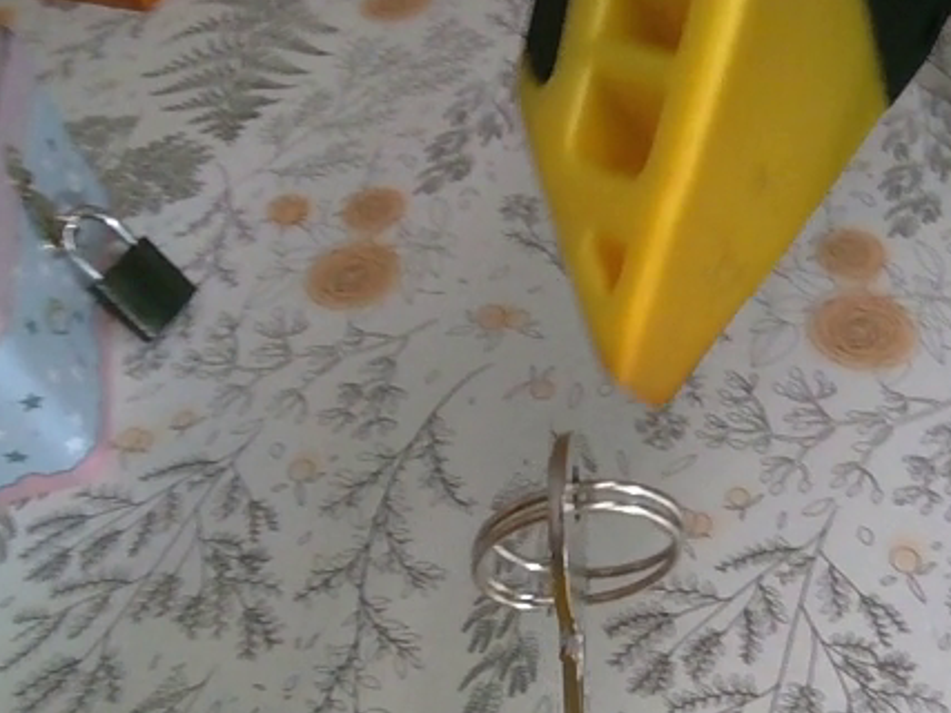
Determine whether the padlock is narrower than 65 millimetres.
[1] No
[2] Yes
[2]
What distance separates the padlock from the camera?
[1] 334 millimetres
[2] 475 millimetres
[1]
